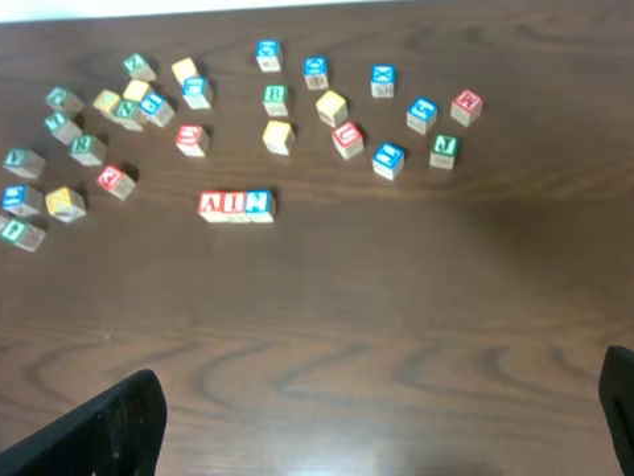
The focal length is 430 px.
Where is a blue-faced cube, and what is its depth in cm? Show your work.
Position in the image: (315, 68)
Edges: (314, 57), (317, 89)
Span in pixels = sqrt((317 - 314)^2 + (89 - 57)^2) = 32 px
Real span ≈ 4.3 cm
Distance = focal length * real span / span in pixels = 430 * 4.3 / 32 = 57.8 cm
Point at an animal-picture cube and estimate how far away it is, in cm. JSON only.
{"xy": [468, 105], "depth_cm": 55.8}
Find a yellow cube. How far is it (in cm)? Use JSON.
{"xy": [333, 110], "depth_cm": 57.2}
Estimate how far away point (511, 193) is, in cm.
54.3
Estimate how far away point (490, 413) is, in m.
0.455
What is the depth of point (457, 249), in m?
0.522
